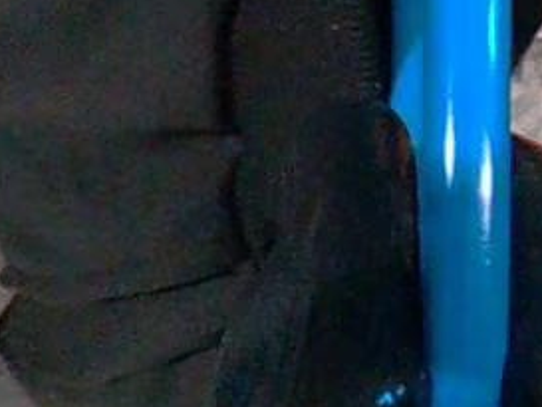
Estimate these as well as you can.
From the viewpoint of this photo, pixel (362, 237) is 7.0cm away.
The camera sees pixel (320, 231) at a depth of 7.2cm.
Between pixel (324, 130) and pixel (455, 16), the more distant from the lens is pixel (324, 130).
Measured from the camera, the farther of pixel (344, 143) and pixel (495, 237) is pixel (344, 143).
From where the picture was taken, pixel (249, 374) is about 6.9cm away.
